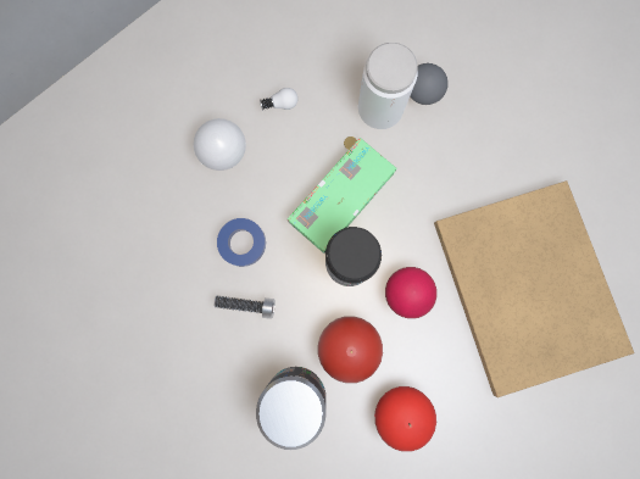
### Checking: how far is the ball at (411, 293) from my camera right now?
From the lens, the ball at (411, 293) is about 0.705 m away.

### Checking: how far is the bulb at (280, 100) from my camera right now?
From the lens, the bulb at (280, 100) is about 0.769 m away.

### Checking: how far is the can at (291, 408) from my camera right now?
From the lens, the can at (291, 408) is about 0.646 m away.

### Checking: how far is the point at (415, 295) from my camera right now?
From the lens, the point at (415, 295) is about 0.704 m away.

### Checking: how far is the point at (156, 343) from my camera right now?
From the lens, the point at (156, 343) is about 0.764 m away.

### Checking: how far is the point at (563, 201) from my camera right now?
From the lens, the point at (563, 201) is about 0.755 m away.

